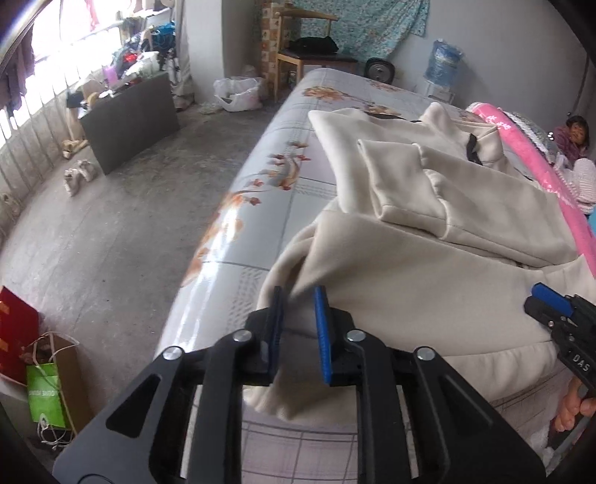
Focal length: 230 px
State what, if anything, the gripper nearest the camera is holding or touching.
Its jaws are open with nothing held between them, and they are positioned over the cream garment.

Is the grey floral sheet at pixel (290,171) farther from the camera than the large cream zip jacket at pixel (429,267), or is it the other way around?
Ranking the grey floral sheet at pixel (290,171) and the large cream zip jacket at pixel (429,267) by depth, the farther comes out as the grey floral sheet.

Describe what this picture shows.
A cream garment lies partly folded on a shiny, floral-patterned surface in a concrete-floored room, with black grippers with blue tips reaching in from the bottom and right.

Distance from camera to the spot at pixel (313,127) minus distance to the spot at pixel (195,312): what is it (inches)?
How much farther the spot at pixel (313,127) is than the spot at pixel (195,312) from the camera: 5.3 inches.

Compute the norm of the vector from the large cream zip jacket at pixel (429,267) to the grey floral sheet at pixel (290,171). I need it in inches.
The vector from the large cream zip jacket at pixel (429,267) to the grey floral sheet at pixel (290,171) has a length of 5.9 inches.

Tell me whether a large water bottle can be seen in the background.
Yes, it can.

